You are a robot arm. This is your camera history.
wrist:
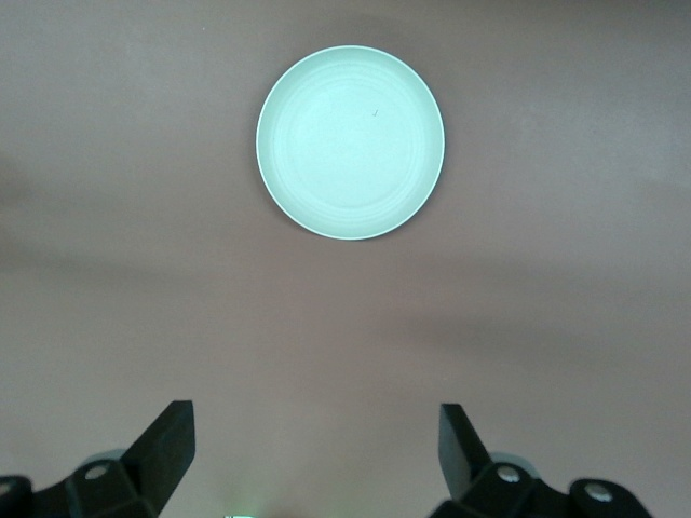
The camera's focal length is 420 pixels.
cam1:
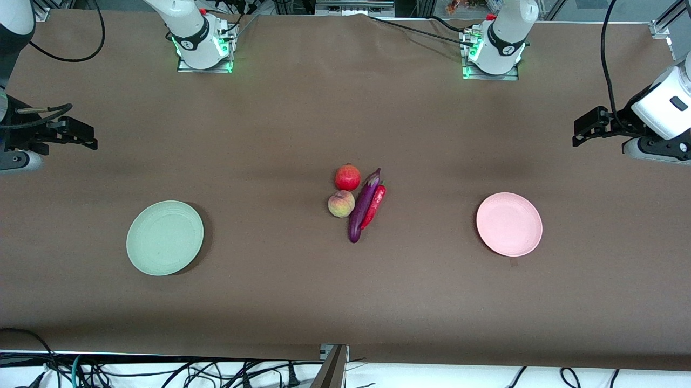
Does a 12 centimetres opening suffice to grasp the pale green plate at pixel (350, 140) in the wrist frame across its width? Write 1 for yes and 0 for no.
0
